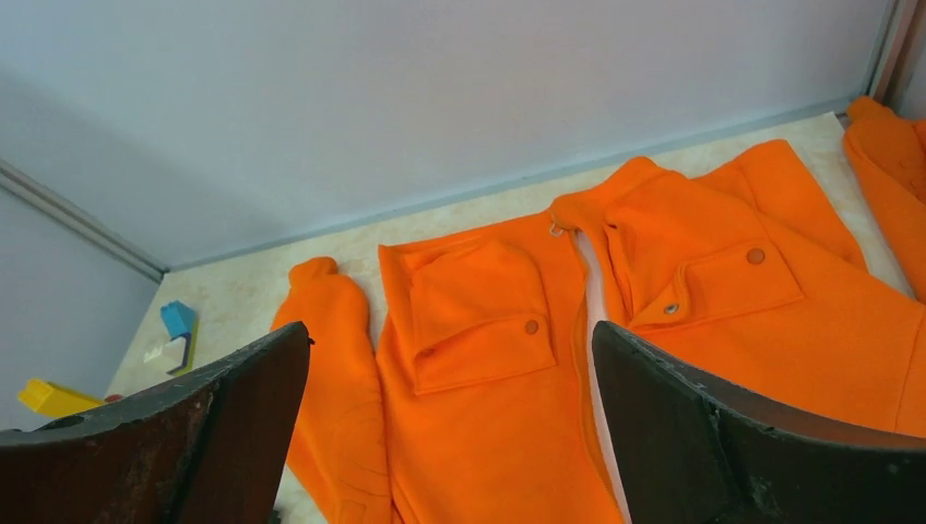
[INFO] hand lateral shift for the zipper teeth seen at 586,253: 0.150 metres to the right
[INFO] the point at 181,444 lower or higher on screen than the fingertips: lower
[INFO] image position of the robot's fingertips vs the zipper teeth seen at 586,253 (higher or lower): lower
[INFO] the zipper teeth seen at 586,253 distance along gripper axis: 0.288 metres
